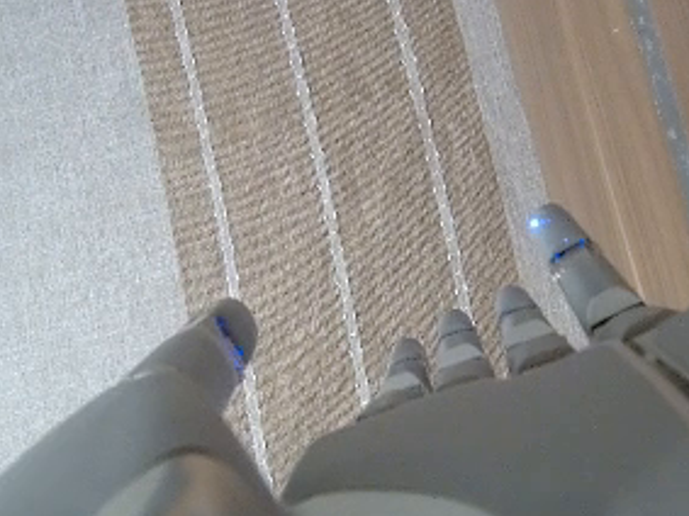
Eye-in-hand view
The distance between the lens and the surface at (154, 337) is five hundred forty-four millimetres.
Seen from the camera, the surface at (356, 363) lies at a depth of five hundred nine millimetres.
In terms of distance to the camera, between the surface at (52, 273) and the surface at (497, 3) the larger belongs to the surface at (52, 273).
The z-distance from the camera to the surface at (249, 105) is five hundred thirty-nine millimetres.
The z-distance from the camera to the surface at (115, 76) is five hundred sixty-six millimetres.
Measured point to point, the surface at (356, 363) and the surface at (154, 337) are two hundred four millimetres apart.
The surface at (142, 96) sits five hundred fifty-nine millimetres from the camera.
